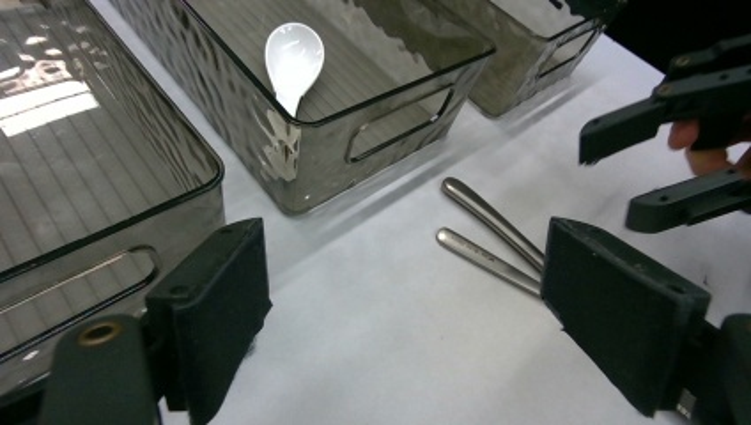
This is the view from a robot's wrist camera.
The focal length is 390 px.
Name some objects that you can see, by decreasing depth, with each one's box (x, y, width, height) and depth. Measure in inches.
clear gray plastic bin: [112, 0, 380, 214], 12.3 in
white spoon: [266, 23, 58, 94], 11.1 in
clear gray plastic bin: [437, 0, 188, 117], 10.5 in
metal spoon handle: [441, 177, 103, 96], 10.3 in
metal spoon handle: [436, 228, 104, 70], 9.6 in
clear gray plastic bin: [0, 0, 225, 398], 8.1 in

